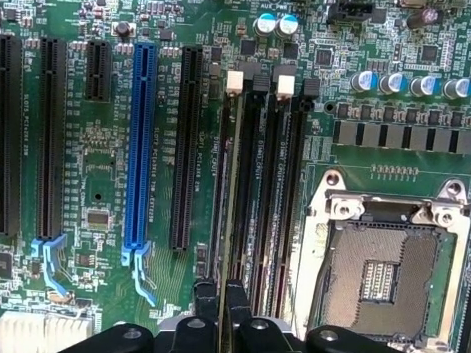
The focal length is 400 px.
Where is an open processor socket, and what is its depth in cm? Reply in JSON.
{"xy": [382, 271], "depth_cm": 18.4}
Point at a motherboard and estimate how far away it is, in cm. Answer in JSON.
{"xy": [101, 188], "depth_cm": 18.4}
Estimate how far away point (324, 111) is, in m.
0.175
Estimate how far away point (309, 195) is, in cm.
18.0
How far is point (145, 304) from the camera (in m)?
0.191
